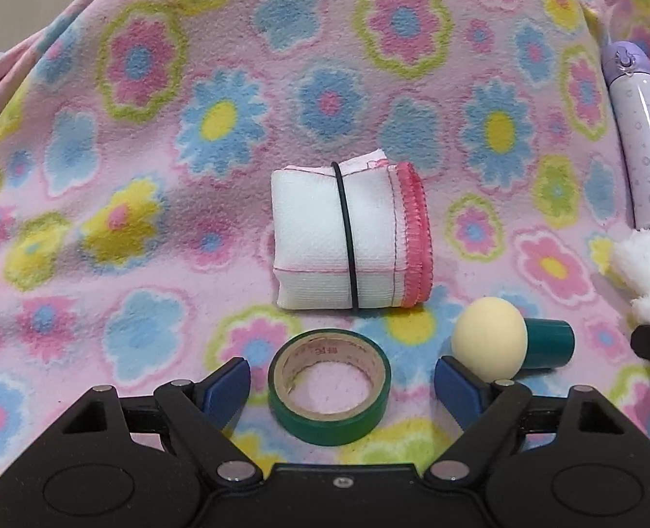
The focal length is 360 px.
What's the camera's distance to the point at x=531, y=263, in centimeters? 20.8
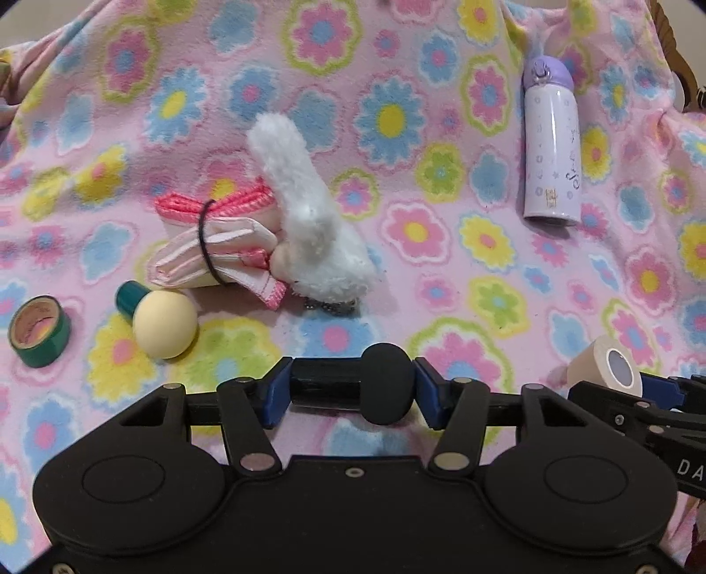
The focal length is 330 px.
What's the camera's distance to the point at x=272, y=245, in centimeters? 16.2
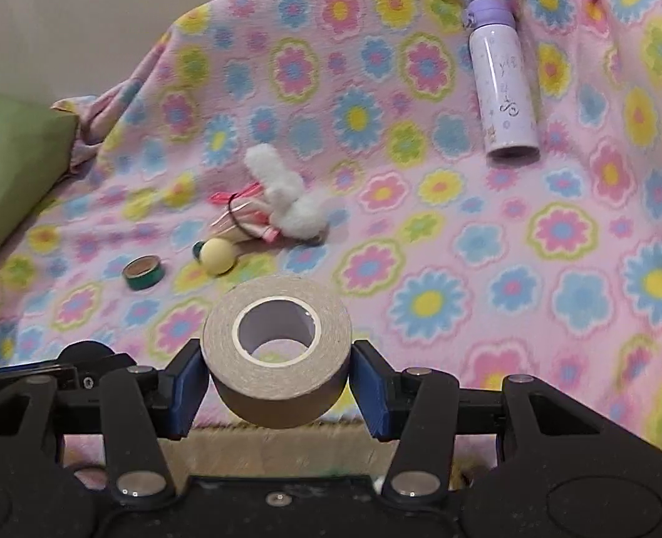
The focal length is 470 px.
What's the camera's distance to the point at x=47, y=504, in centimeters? 4.6
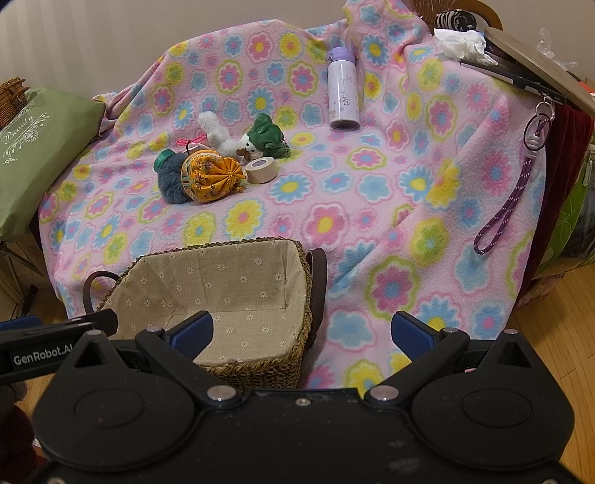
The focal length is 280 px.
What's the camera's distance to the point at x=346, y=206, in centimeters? 36.2
